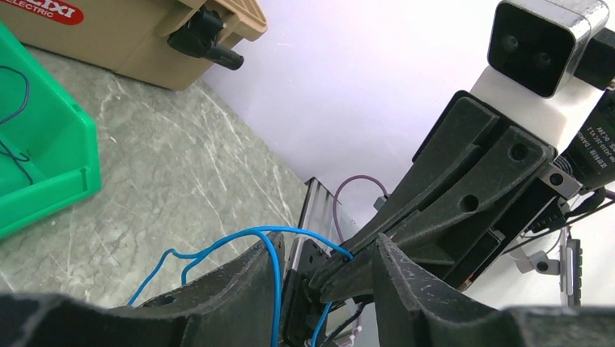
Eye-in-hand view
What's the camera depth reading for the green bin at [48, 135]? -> roughly 0.29m
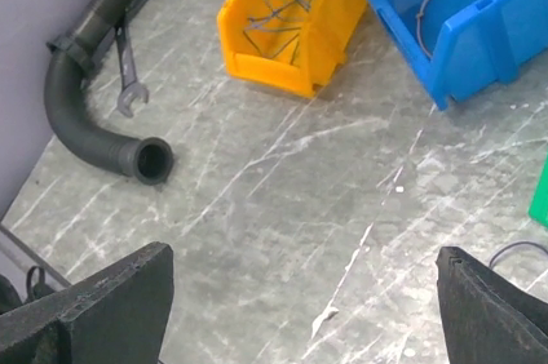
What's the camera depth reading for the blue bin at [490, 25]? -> roughly 0.42m
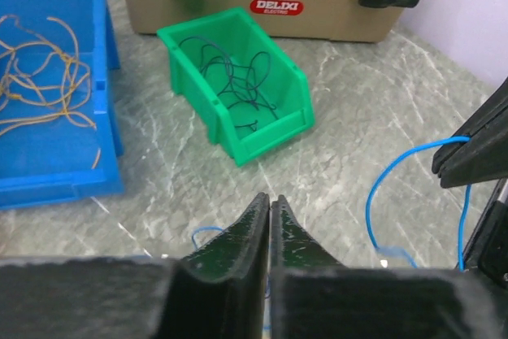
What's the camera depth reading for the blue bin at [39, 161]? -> roughly 0.37m
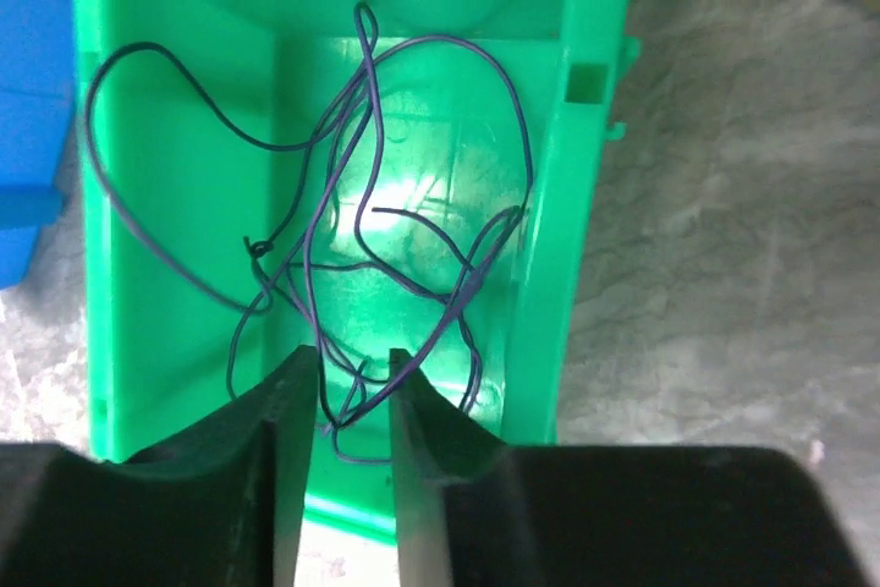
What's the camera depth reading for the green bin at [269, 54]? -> roughly 0.18m
